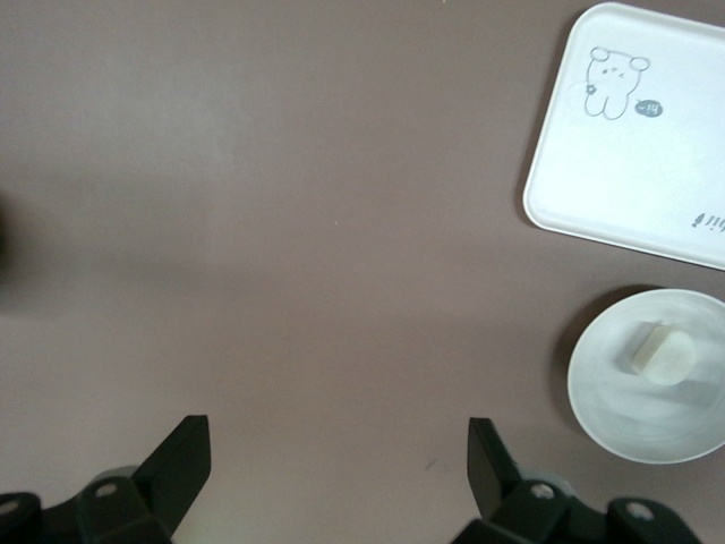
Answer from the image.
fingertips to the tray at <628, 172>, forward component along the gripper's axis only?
About 30.7 cm.
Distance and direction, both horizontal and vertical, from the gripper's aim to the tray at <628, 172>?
28.5 cm right; 14.5 cm up.
